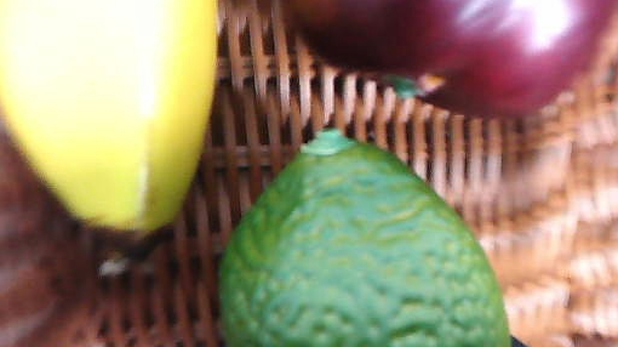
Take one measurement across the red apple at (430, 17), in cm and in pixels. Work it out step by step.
True size: about 6.1 cm
Edges: (292, 17), (610, 17)
Apparent size = 610 - 292 = 318 px
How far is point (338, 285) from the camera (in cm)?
7.9
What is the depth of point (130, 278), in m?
0.140
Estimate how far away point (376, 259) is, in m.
0.081
